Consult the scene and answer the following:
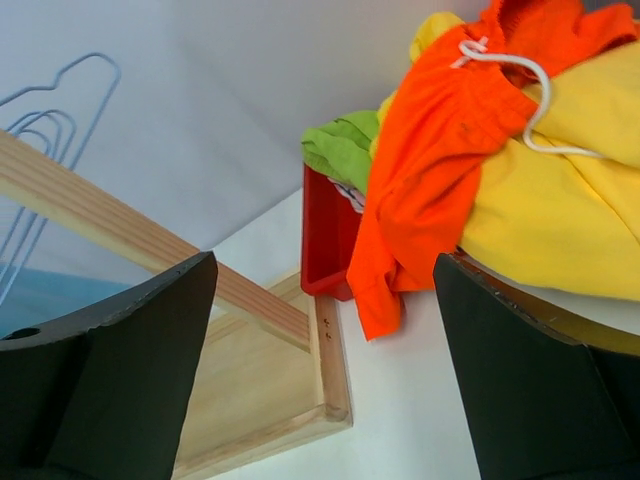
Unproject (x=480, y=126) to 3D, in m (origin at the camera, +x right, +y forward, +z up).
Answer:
(0.149, 0.381, 0.090)

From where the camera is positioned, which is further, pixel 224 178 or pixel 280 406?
pixel 224 178

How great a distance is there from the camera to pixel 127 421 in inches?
3.44

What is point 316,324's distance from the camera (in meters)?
0.517

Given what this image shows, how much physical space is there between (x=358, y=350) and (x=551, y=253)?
0.282m

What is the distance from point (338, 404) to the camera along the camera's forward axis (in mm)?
460

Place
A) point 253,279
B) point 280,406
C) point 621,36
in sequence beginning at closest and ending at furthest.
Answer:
point 621,36
point 280,406
point 253,279

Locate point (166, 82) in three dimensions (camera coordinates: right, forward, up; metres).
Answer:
(-0.253, 0.639, 0.221)

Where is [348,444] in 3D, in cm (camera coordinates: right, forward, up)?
(2.9, 45.9, -26.6)

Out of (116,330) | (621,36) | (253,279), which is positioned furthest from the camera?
(253,279)

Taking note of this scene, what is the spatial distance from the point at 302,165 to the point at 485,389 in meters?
0.683

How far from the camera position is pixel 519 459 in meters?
0.087

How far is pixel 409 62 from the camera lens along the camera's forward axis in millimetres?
657

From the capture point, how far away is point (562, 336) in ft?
0.246

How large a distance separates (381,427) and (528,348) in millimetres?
429

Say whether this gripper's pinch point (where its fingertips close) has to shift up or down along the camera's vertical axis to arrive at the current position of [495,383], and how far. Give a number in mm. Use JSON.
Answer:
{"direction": "down", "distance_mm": 24}

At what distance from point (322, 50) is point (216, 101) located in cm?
19.4

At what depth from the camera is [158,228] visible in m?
0.386

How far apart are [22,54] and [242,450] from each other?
0.642 meters

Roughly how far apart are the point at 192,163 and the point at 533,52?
0.569 metres

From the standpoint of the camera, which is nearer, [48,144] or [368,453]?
[368,453]

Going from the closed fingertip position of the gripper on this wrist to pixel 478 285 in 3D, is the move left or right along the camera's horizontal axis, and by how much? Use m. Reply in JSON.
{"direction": "right", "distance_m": 0.045}

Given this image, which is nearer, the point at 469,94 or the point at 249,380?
the point at 469,94

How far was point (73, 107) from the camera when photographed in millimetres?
649

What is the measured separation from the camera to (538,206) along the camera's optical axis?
0.342 metres

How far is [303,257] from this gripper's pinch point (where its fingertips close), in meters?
0.420

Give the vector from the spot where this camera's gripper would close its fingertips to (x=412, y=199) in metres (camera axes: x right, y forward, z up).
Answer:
(0.086, 0.232, 0.038)
